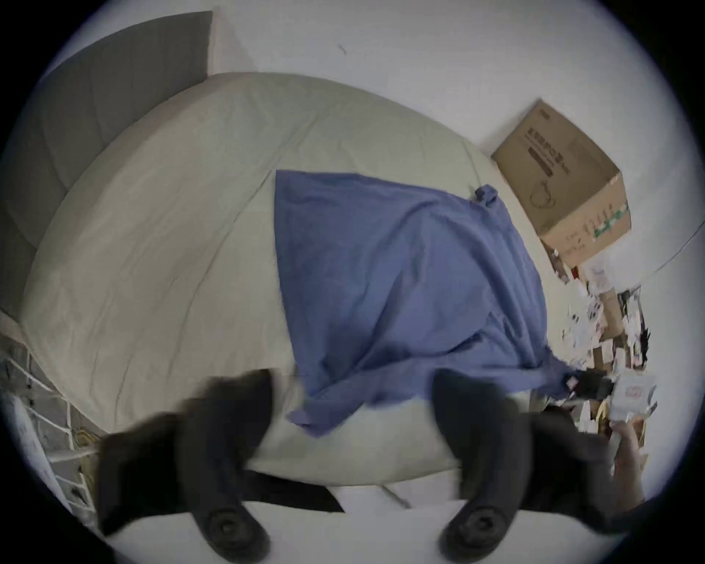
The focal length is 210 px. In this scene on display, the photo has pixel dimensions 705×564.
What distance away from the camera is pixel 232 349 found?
0.554 feet

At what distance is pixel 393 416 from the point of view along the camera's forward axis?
0.19 meters

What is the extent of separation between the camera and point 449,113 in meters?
0.72

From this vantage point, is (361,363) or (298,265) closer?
(361,363)

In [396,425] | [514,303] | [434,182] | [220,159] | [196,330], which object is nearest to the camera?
[196,330]

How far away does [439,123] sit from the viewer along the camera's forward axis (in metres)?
0.76

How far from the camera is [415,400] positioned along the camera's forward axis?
20.4 centimetres

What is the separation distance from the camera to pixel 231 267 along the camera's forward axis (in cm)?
20.0

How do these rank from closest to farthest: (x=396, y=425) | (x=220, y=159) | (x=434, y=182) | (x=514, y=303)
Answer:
(x=396, y=425)
(x=220, y=159)
(x=514, y=303)
(x=434, y=182)

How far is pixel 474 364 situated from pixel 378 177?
1.152 feet

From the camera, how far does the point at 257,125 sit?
32.0cm

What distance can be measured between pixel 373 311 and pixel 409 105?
3.306ft

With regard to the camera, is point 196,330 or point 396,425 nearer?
point 196,330

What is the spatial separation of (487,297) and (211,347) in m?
0.38

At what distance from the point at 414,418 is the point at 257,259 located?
247 millimetres

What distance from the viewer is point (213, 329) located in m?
0.17

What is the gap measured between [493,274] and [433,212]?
0.15 metres

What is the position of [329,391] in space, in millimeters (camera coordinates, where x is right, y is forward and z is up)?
(-22, 180, -103)

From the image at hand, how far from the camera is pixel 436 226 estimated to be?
328mm

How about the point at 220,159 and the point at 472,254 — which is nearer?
the point at 220,159

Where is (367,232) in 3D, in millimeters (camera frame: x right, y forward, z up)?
(19, 276, 68)

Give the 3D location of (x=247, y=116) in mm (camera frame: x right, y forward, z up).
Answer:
(-233, 328, 369)

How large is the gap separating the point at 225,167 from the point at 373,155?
28.5 cm
